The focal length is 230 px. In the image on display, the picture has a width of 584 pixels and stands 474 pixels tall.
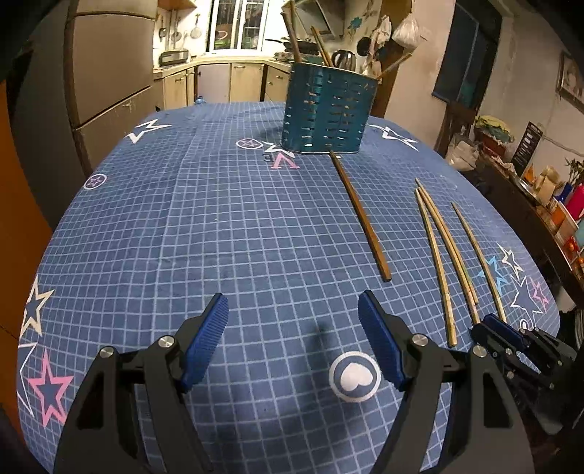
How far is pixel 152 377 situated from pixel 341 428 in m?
0.112

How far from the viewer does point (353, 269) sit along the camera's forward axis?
0.184 m

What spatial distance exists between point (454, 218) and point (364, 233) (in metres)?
0.179

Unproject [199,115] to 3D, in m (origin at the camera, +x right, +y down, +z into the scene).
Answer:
(-0.216, -0.290, 0.422)

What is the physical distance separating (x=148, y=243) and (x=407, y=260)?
0.245m

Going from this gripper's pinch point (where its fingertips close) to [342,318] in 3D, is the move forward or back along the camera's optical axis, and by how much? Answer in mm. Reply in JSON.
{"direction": "forward", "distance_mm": 21}

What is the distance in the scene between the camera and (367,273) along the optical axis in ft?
0.600

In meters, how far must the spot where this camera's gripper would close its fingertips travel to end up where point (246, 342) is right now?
0.043

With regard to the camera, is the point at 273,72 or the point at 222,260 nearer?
the point at 222,260

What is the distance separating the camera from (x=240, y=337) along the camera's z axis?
133mm

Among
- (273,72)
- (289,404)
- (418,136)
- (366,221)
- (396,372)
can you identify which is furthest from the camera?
(273,72)

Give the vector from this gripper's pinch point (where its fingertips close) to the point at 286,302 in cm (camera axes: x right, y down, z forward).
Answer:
(-0.5, 0.9, 2.5)

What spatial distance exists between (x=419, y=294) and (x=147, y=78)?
1.120 m

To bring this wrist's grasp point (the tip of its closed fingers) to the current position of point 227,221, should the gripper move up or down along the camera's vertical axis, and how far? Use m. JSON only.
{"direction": "up", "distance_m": 0.054}

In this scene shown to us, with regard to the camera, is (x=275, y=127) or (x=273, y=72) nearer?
(x=275, y=127)

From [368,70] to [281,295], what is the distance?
1468 millimetres

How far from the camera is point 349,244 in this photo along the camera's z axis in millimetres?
203

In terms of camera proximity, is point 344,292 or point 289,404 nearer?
point 289,404

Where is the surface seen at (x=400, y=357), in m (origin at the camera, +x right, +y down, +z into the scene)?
(0.038, 0.041, 0.066)

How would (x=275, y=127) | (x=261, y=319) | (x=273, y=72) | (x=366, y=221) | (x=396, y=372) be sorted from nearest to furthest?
(x=396, y=372), (x=261, y=319), (x=366, y=221), (x=275, y=127), (x=273, y=72)

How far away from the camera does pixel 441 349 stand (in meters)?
0.063

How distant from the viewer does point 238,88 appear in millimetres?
2188

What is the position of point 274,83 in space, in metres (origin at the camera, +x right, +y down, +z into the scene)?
(-0.168, -1.351, 1.564)

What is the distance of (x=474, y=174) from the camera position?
4.041ft

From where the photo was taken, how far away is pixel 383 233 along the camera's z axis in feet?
0.726

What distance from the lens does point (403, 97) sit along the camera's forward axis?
3.540 feet

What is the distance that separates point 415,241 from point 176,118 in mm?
528
